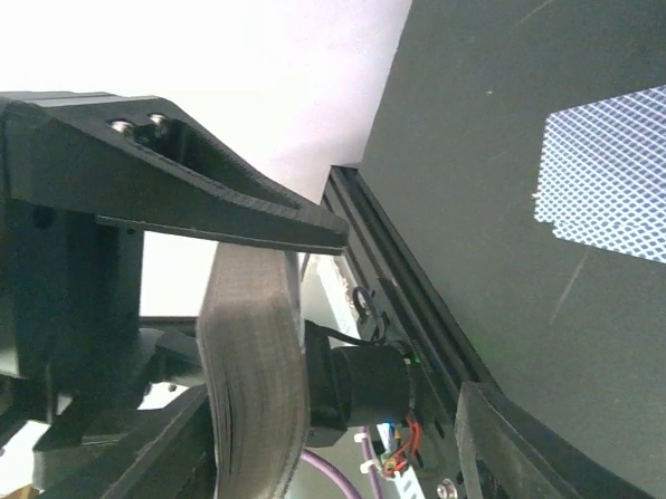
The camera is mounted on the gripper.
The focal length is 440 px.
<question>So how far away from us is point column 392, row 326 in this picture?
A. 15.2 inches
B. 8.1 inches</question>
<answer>A</answer>
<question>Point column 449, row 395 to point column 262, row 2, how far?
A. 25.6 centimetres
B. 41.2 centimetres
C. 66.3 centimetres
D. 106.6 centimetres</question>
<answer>B</answer>
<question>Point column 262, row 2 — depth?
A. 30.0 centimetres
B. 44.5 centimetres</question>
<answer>B</answer>
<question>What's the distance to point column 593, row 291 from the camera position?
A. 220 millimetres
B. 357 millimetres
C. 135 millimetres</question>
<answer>A</answer>
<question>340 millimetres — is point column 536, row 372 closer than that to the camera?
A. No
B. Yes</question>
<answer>B</answer>
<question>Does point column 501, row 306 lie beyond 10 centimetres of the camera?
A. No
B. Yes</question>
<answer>B</answer>
